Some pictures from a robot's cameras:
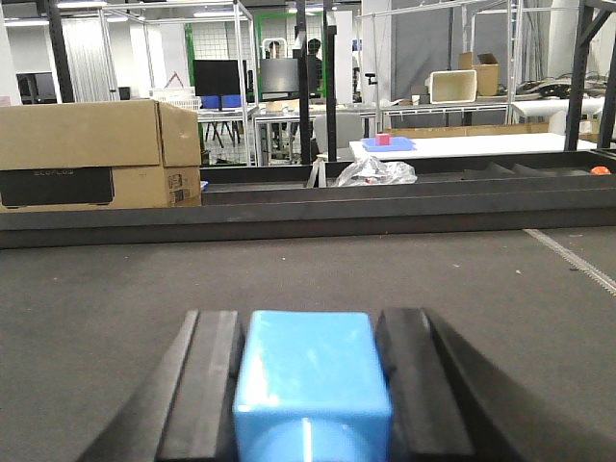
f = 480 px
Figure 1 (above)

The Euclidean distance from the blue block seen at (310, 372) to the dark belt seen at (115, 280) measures 824 mm.
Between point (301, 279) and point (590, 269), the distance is 469 mm.
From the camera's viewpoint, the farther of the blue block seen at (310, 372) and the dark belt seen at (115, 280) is the dark belt.
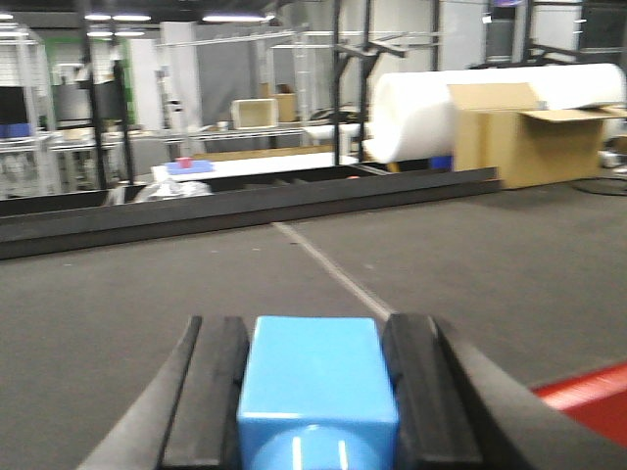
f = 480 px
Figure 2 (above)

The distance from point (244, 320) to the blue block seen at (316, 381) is 676 mm.
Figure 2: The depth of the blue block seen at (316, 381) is 92 mm.
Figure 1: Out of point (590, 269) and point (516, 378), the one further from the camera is point (590, 269).
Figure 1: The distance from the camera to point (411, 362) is 91 mm.
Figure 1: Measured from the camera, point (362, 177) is 1676 mm away.
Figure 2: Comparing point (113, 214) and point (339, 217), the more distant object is point (339, 217).
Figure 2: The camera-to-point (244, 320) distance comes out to 748 mm.
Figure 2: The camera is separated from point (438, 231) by 1139 mm.
